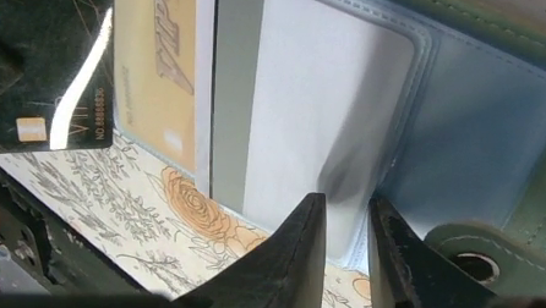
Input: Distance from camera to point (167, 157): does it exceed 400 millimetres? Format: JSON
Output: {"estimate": false}
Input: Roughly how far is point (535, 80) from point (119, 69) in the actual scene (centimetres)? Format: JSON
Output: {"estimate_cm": 13}
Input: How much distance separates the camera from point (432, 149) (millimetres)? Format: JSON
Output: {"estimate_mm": 128}
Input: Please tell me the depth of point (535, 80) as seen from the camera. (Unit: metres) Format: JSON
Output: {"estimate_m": 0.10}
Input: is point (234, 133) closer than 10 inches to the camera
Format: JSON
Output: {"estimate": true}
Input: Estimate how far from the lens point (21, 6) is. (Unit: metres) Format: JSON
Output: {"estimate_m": 0.17}
